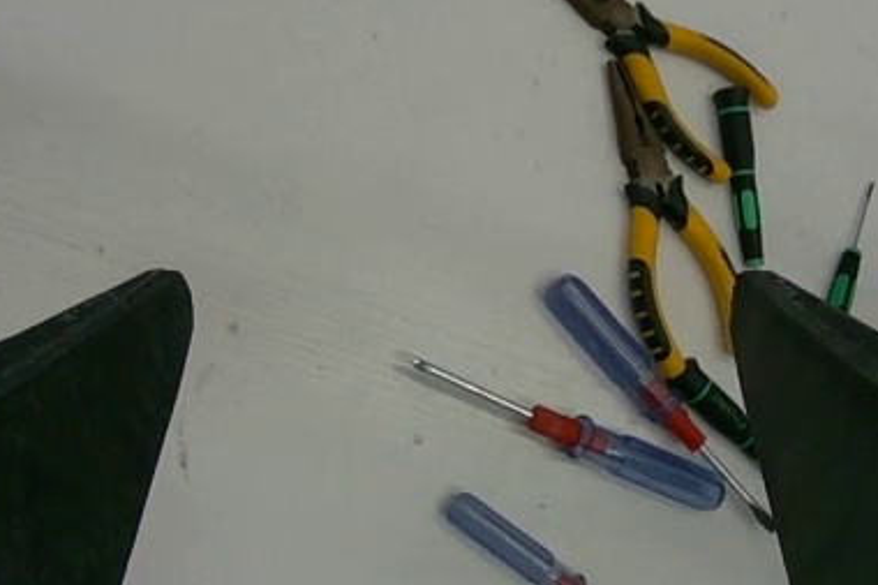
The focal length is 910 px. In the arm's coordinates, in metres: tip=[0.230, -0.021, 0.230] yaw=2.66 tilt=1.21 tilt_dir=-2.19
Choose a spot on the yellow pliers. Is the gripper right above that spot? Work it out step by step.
Yellow pliers: at (694, 42)
Where the gripper would land: (270, 396)
Gap right in the image ≈ 0.212 m
Gap up in the image ≈ 0.193 m
Image right, in the arm's axes = (cos(yaw), sin(yaw)) = (cos(2.66), sin(2.66)) = (-0.886, 0.463)
Image up, in the arm's axes = (-sin(yaw), cos(yaw)) = (-0.463, -0.886)
Move = gap right × image right + gap up × image up = 0.212 × (-0.886, 0.463) + 0.193 × (-0.463, -0.886) = (-0.277, -0.073) m
Goal = tip + move = (0.230, -0.021) + (-0.277, -0.073) = (-0.047, -0.094) m
Distance to move = √((-0.277)² + (-0.073)²) = 0.286 m
Lined up (within 0.02 m)? 0.286 ≥ 0.02, so no
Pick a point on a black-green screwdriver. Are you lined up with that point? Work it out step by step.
Black-green screwdriver: at (738, 167)
Where the gripper would land: (270, 396)
Gap right in the image ≈ 0.236 m
Gap up in the image ≈ 0.125 m
Image right, in the arm's axes = (cos(yaw), sin(yaw)) = (cos(2.66), sin(2.66)) = (-0.886, 0.463)
Image up, in the arm's axes = (-sin(yaw), cos(yaw)) = (-0.463, -0.886)
Move = gap right × image right + gap up × image up = 0.236 × (-0.886, 0.463) + 0.125 × (-0.463, -0.886) = (-0.267, -0.001) m
Goal = tip + move = (0.230, -0.021) + (-0.267, -0.001) = (-0.037, -0.022) m
Distance to move = √((-0.267)² + (-0.001)²) = 0.267 m
Lined up (within 0.02 m)? 0.267 ≥ 0.02, so no
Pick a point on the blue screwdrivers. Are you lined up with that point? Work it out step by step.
Blue screwdrivers: at (638, 456)
Where the gripper would land: (270, 396)
Gap right in the image ≈ 0.165 m
Gap up in the image ≈ -0.023 m
Image right, in the arm's axes = (cos(yaw), sin(yaw)) = (cos(2.66), sin(2.66)) = (-0.886, 0.463)
Image up, in the arm's axes = (-sin(yaw), cos(yaw)) = (-0.463, -0.886)
Move = gap right × image right + gap up × image up = 0.165 × (-0.886, 0.463) + (-0.023) × (-0.463, -0.886) = (-0.136, 0.097) m
Goal = tip + move = (0.230, -0.021) + (-0.136, 0.097) = (0.094, 0.076) m
Distance to move = √((-0.136)² + 0.097²) = 0.167 m
Lined up (within 0.02 m)? 0.167 ≥ 0.02, so no
